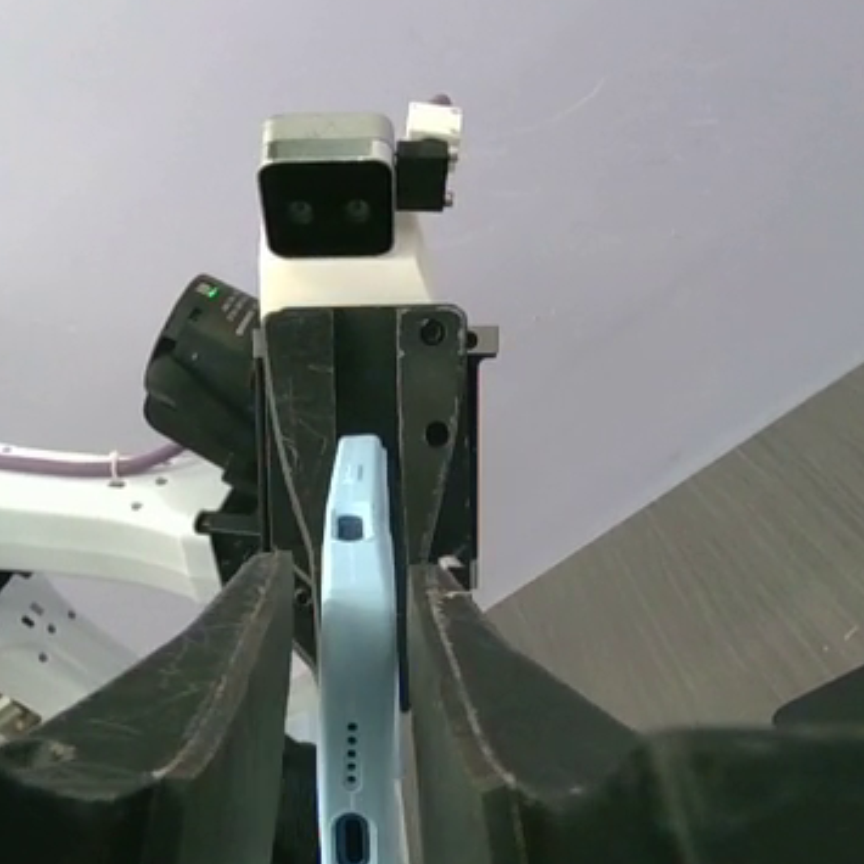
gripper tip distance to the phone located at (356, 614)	0.6 cm.
